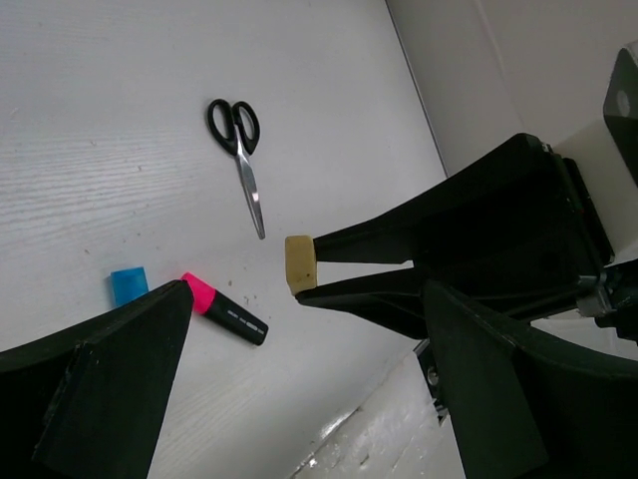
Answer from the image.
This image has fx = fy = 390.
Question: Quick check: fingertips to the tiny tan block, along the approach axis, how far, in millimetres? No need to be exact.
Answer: 27 millimetres.

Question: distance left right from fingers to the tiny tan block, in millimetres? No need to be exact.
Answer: 4 millimetres to the left.

